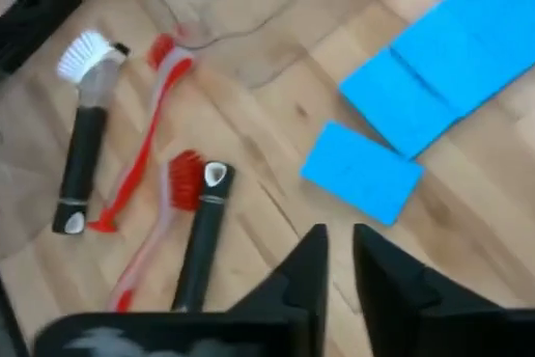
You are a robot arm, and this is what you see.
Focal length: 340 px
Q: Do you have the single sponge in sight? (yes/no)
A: yes
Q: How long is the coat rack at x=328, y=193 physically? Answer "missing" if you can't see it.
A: missing
